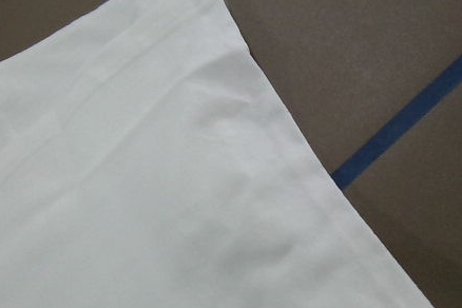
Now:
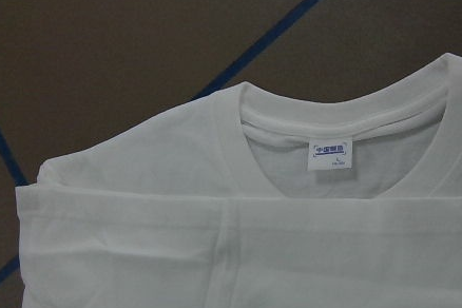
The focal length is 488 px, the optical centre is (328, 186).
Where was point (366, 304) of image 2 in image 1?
out of view
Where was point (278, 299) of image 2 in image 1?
out of view
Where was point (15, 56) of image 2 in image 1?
out of view
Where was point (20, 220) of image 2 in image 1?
out of view
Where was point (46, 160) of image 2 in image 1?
out of view
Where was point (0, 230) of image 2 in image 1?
out of view
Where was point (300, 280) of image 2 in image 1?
out of view
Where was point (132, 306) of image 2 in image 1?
out of view
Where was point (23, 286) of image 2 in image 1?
out of view
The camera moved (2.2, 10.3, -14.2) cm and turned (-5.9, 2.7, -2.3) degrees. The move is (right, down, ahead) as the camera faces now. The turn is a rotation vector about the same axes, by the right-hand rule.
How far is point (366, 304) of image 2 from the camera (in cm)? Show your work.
In image 1: out of view, so can't triangulate
Depth by eye ≈ 30.6 cm
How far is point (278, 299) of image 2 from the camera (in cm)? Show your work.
In image 1: out of view, so can't triangulate
Depth by eye ≈ 32.2 cm
